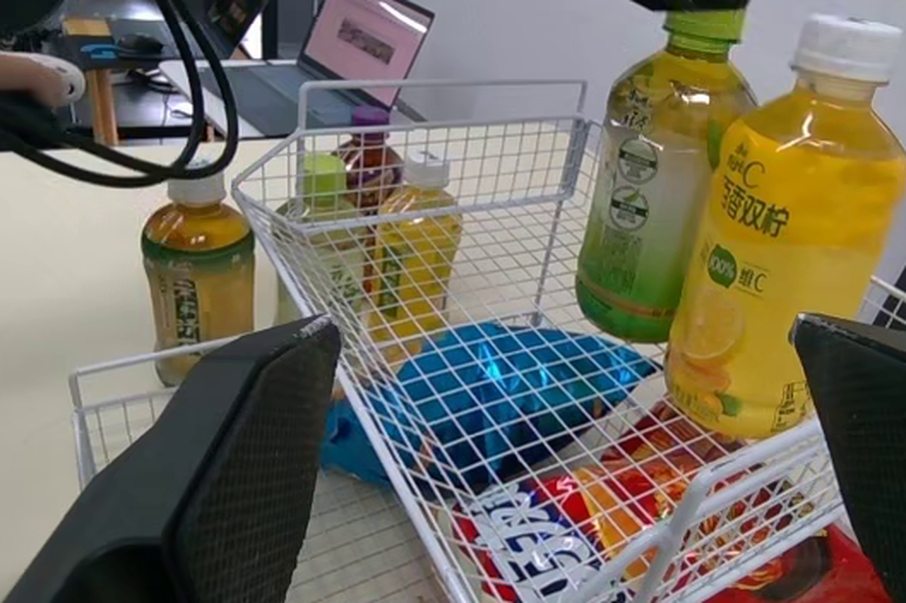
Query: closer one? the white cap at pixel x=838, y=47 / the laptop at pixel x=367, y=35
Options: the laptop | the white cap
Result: the white cap
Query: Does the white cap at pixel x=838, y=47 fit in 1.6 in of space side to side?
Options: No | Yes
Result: Yes
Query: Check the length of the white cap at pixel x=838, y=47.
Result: 1.1 in.
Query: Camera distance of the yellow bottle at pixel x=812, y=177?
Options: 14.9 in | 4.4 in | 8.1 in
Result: 8.1 in
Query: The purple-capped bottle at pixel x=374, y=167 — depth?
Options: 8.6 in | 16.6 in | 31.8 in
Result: 16.6 in
